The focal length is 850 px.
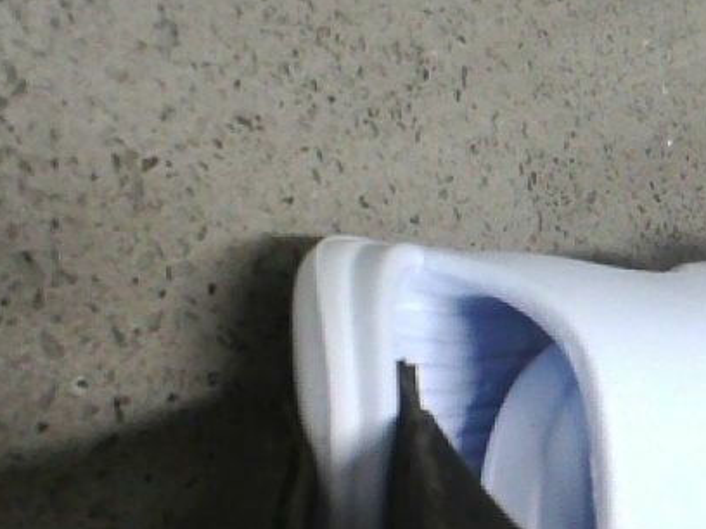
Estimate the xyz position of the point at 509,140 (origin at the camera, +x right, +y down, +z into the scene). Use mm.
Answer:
(37, -29, 201)

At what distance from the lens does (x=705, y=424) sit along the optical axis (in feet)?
0.48

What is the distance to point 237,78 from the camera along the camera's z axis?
14.8cm

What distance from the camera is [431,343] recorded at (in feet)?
0.50

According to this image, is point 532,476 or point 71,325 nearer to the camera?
point 71,325

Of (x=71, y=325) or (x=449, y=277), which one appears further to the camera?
(x=449, y=277)

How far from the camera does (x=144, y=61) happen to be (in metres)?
0.14

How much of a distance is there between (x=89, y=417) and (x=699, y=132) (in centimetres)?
22.8

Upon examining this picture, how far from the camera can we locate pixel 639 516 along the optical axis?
13.5 cm

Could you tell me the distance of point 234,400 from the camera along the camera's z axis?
5.25 inches

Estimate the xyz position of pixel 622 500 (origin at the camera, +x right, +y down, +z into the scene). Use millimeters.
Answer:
(42, 37, 134)

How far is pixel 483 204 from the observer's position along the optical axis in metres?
0.19

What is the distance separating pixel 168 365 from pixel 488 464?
65mm

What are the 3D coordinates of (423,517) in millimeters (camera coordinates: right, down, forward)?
(7, 26, 88)

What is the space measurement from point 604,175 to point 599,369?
0.342 feet

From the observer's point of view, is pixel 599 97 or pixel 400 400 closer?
pixel 400 400

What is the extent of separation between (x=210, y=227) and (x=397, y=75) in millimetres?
62

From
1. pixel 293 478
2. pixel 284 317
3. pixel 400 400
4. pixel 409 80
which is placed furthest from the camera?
pixel 409 80

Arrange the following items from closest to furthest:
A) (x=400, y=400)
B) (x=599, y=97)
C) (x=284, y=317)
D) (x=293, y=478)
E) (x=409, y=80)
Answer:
(x=293, y=478), (x=400, y=400), (x=284, y=317), (x=409, y=80), (x=599, y=97)

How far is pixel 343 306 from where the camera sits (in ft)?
0.42

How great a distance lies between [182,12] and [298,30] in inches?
1.01

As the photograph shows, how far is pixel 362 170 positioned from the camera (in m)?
0.17
